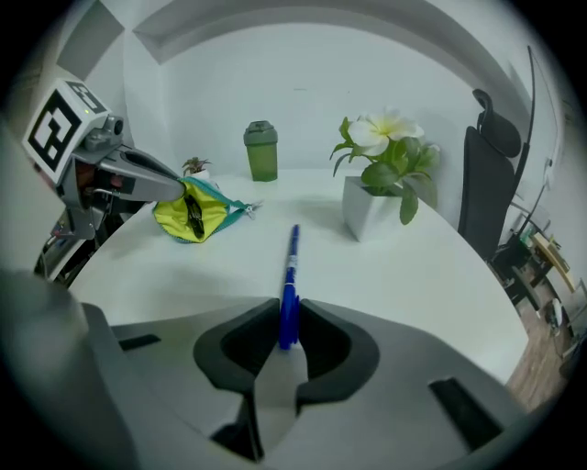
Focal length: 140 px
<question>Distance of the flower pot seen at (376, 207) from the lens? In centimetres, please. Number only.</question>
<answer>12.6</answer>
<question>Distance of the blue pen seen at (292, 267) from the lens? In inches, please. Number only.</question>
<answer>5.2</answer>
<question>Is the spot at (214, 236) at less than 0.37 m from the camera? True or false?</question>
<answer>true</answer>
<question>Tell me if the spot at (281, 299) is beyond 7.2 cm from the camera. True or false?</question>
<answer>true</answer>
